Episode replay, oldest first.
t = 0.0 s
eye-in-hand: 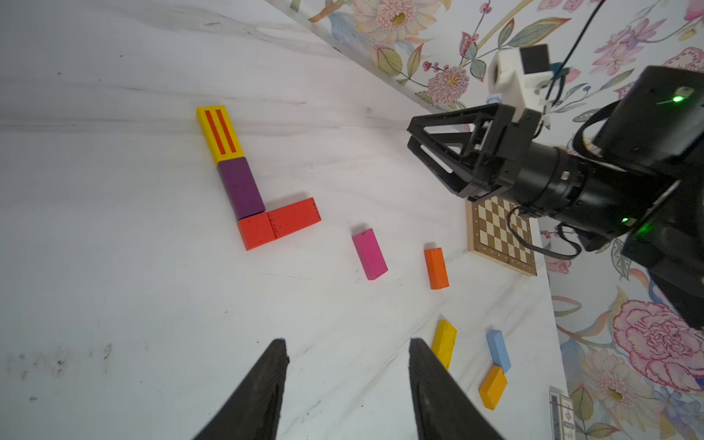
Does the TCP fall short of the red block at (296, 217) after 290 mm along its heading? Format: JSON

{"estimate": false}

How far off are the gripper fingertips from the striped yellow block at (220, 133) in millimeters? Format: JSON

{"estimate_mm": 251}

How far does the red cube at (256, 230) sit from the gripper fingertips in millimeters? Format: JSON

{"estimate_mm": 191}

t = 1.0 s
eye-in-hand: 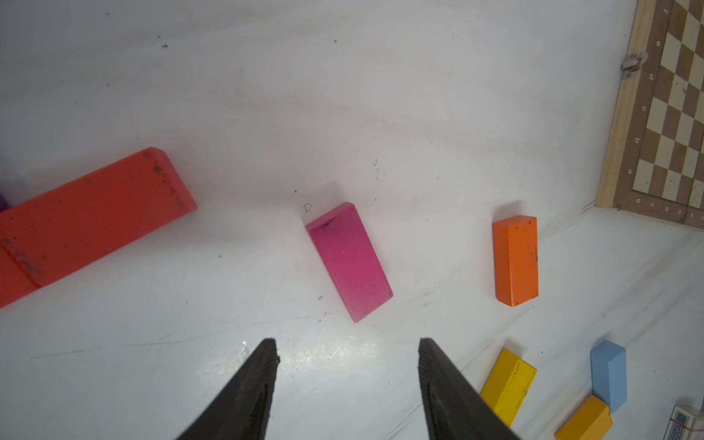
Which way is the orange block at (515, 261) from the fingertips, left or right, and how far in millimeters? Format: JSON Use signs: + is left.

{"left_mm": -124}

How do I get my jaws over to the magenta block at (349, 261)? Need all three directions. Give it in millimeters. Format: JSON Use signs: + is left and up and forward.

{"left_mm": 0, "up_mm": 4, "forward_mm": 49}

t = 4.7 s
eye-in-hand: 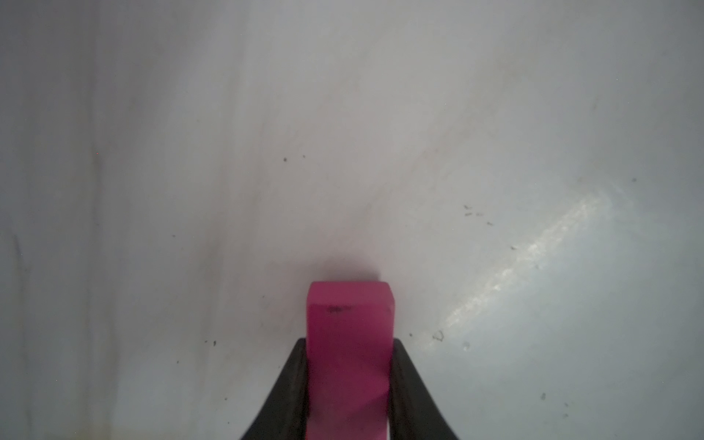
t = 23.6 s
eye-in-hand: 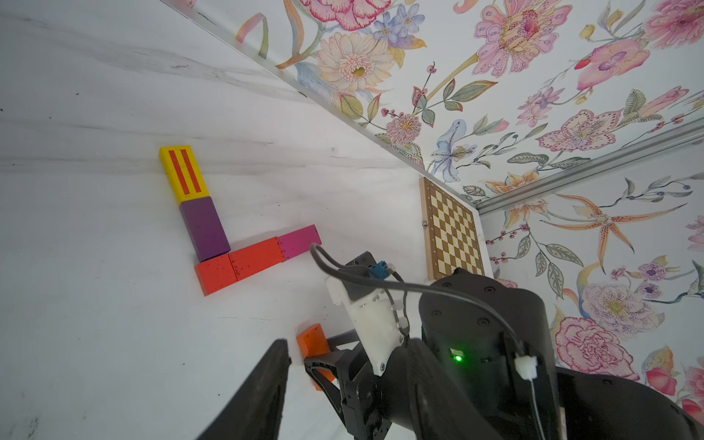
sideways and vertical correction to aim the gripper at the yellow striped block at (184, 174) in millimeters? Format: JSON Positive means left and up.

{"left_mm": 171, "up_mm": 7}

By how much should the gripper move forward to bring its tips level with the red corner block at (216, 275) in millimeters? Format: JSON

{"estimate_mm": 130}

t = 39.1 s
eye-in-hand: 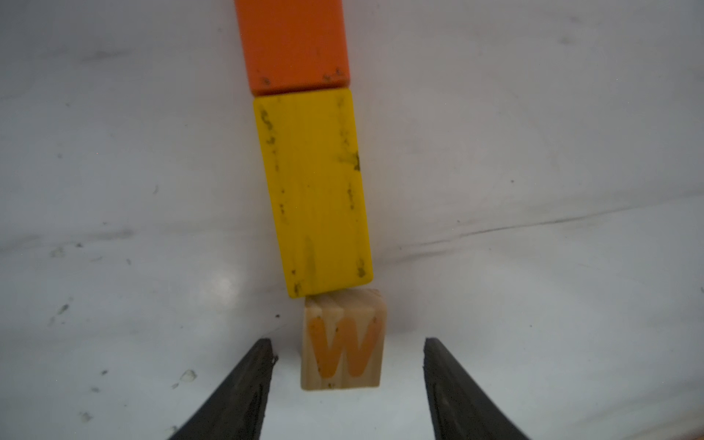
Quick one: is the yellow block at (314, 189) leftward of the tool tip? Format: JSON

{"estimate": true}

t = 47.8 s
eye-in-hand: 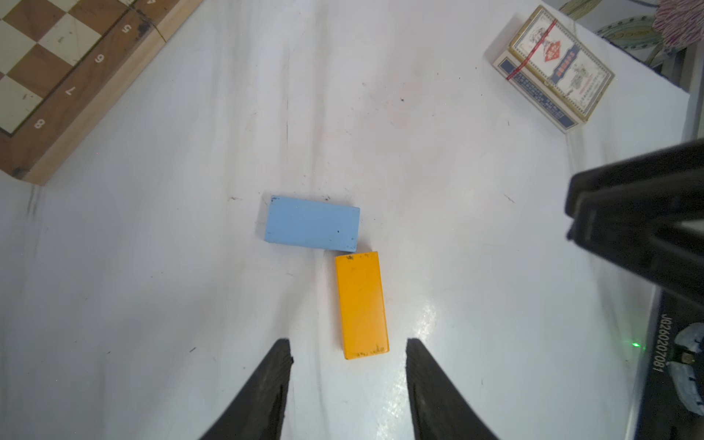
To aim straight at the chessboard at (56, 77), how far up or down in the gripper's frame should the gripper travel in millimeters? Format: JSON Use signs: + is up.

{"up_mm": 90}

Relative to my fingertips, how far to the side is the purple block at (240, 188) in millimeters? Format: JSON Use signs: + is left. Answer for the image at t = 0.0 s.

{"left_mm": 114}

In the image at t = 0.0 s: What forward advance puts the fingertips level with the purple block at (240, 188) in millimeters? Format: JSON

{"estimate_mm": 182}

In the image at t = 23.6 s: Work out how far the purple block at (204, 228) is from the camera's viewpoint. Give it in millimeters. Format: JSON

{"estimate_mm": 252}

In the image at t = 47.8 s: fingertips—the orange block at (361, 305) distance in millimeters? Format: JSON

{"estimate_mm": 64}

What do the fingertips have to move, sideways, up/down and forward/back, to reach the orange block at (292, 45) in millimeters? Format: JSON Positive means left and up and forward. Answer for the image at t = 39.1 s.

{"left_mm": 15, "up_mm": 96, "forward_mm": 16}

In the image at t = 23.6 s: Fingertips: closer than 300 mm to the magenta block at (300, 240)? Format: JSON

{"estimate": true}

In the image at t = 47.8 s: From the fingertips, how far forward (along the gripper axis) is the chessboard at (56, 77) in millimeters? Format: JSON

{"estimate_mm": 109}

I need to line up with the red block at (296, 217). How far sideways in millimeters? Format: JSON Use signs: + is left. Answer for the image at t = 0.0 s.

{"left_mm": 61}

